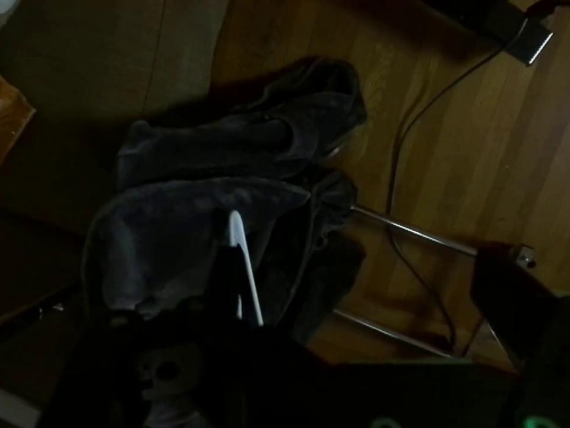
Next, the distance between pixel (159, 147) and pixel (265, 171). In mm, please. A rough figure will do. Return JSON.
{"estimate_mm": 302}
Going by depth from the camera, is pixel (407, 254) the nearer one relative to pixel (169, 257)? Return JSON.
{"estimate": false}
From this vantage point, how far off is pixel (265, 171) in mm? A rough figure will do. Return JSON.
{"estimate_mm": 761}
Would pixel (167, 132) be farther from the viewpoint than pixel (252, 28)? Return JSON.
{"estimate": false}
